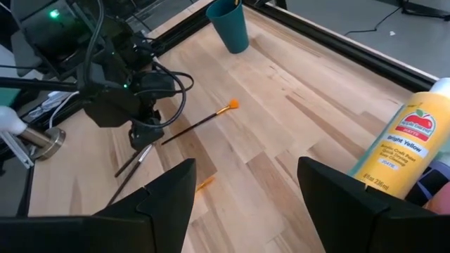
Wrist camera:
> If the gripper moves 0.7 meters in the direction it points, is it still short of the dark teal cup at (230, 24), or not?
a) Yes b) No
b)
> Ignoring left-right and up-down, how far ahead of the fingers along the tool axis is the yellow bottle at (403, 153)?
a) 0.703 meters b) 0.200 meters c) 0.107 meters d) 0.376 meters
c)
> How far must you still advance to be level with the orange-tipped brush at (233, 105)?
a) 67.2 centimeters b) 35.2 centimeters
b)
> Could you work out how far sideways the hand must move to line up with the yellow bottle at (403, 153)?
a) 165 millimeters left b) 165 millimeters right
b)
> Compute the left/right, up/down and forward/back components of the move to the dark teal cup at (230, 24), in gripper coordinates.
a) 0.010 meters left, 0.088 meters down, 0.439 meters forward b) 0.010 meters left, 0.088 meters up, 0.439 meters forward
b)
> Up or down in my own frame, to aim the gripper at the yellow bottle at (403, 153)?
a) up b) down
b)
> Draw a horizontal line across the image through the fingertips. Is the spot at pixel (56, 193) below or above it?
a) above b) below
b)
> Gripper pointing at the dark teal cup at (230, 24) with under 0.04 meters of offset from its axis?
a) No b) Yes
a)
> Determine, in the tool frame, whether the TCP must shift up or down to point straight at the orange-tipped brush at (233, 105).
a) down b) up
a)
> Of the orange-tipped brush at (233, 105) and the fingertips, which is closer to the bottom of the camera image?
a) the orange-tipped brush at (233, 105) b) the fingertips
b)
